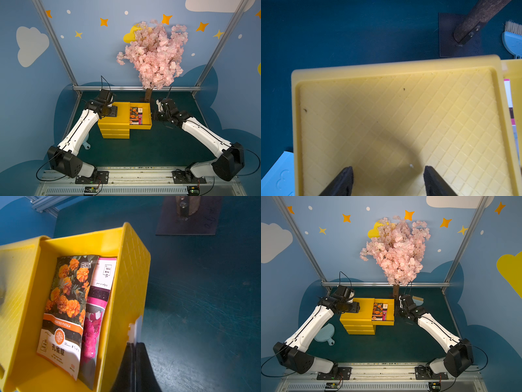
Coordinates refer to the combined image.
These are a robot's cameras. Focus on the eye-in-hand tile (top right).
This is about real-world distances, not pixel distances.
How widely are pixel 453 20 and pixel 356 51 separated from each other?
12.73 inches

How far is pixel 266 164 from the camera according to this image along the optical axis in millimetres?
277

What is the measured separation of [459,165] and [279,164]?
0.402 meters

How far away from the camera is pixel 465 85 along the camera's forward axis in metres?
0.110

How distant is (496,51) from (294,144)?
0.537m

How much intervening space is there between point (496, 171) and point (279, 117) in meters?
0.449

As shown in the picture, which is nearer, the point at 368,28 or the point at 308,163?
the point at 308,163

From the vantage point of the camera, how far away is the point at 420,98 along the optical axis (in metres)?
0.106

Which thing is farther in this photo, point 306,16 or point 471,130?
point 306,16

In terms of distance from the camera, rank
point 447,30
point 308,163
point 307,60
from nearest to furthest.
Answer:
point 308,163 → point 307,60 → point 447,30

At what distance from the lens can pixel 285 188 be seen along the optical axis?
0.262m

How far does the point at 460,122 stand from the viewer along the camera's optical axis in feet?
0.346

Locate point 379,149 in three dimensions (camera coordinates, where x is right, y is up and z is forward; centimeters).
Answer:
(-1.1, -4.3, 9.8)

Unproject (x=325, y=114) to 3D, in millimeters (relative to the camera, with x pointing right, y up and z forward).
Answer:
(-60, -14, 99)

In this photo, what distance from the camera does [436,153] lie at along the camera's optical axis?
10.0 cm

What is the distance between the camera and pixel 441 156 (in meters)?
0.100

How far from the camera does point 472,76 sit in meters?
0.112
